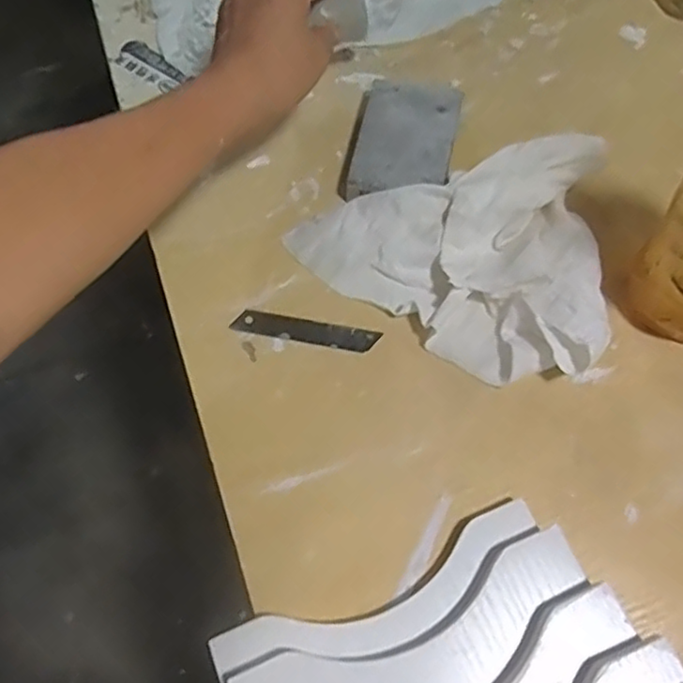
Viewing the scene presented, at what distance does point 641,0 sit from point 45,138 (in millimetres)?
502

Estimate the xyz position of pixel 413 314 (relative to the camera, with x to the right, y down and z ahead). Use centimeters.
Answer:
(4.9, -1.8, 43.9)

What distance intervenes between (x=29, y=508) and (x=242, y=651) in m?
1.194

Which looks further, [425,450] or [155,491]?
[155,491]

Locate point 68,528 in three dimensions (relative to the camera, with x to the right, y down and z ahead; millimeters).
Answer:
(-566, 388, 1336)

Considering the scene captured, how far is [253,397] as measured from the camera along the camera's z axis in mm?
422

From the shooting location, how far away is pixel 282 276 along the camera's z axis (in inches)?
17.93

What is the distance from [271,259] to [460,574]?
0.800 feet

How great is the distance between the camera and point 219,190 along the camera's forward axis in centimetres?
48.6

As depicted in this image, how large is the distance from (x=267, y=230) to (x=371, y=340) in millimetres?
115

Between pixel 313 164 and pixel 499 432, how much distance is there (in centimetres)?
24.4

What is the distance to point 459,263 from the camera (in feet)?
1.406

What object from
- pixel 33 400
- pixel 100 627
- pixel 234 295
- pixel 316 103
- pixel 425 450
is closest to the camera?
pixel 425 450

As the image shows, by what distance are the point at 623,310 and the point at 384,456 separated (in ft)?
0.617

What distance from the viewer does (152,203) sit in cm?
34.8

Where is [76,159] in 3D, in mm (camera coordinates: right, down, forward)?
(-127, -87, 308)

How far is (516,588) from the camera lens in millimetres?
343

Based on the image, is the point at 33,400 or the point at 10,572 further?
the point at 33,400

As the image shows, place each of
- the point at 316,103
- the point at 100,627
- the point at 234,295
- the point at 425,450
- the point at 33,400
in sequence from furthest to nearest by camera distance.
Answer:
the point at 33,400
the point at 100,627
the point at 316,103
the point at 234,295
the point at 425,450

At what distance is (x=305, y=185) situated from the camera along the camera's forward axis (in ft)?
1.595

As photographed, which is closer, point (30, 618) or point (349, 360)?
point (349, 360)

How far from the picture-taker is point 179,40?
0.570 meters

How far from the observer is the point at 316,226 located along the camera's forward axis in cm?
46.6
